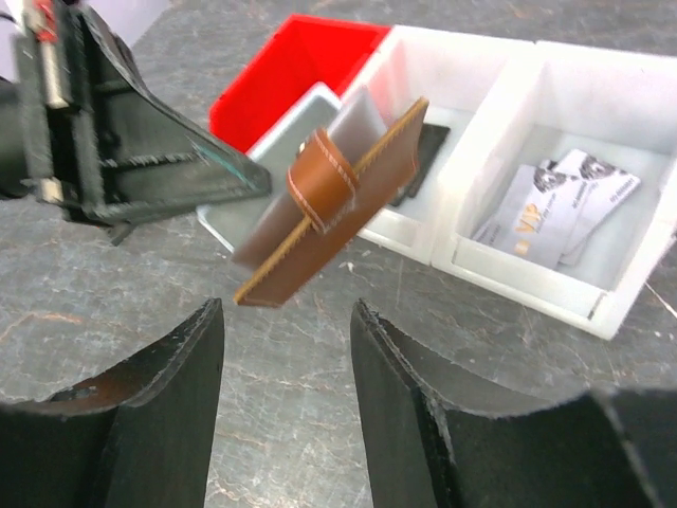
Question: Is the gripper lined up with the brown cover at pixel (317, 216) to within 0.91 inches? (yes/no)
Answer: Yes

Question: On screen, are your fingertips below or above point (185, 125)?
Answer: Below

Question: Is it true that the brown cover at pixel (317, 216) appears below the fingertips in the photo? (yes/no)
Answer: No

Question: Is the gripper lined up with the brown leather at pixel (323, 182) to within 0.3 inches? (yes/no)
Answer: No

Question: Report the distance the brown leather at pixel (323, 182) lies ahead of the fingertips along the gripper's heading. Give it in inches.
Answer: 1.7

